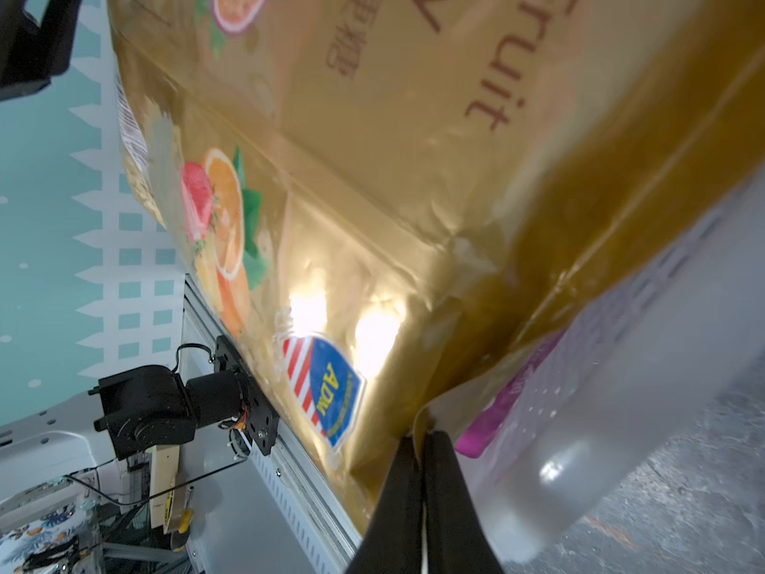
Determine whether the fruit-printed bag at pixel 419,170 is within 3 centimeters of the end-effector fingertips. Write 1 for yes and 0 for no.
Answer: 0
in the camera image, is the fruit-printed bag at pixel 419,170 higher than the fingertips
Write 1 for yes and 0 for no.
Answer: 1
